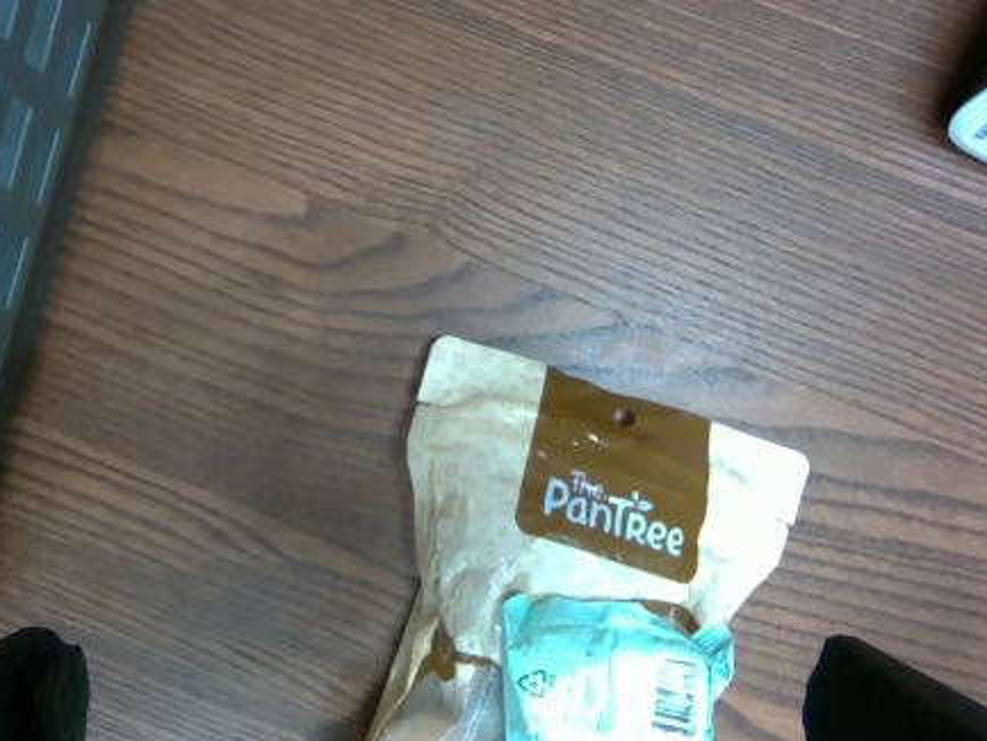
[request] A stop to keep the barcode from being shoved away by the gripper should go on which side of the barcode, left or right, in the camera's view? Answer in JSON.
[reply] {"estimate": "right"}
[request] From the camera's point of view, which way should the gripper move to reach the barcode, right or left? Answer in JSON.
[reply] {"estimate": "right"}
